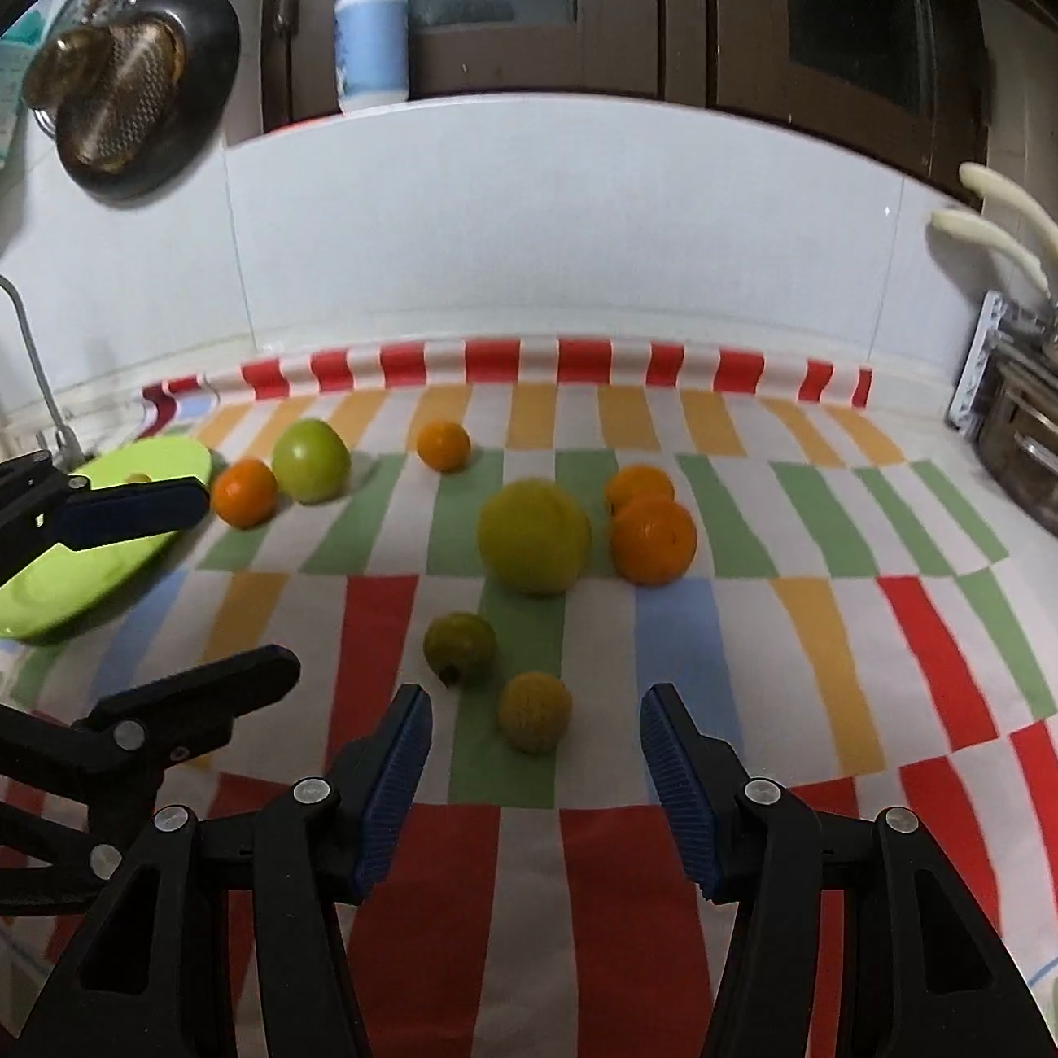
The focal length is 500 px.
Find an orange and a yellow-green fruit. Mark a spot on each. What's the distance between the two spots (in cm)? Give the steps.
Orange: at (652, 534), depth ≈ 21.4 cm
Yellow-green fruit: at (535, 534), depth ≈ 20.2 cm
Offset across the image ≈ 5.1 cm
Depth offset = 21.4 - 20.2 = 1.2 cm
Total distance = √(offset across the image² + depth offset²) = √(5.1² + 1.2²) = 5.2 cm
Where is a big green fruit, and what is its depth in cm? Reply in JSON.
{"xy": [308, 461], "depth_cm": 25.7}
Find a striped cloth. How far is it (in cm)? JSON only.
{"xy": [855, 630], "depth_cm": 20.8}
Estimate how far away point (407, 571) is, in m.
0.239
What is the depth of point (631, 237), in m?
0.334
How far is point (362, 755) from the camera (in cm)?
8.9
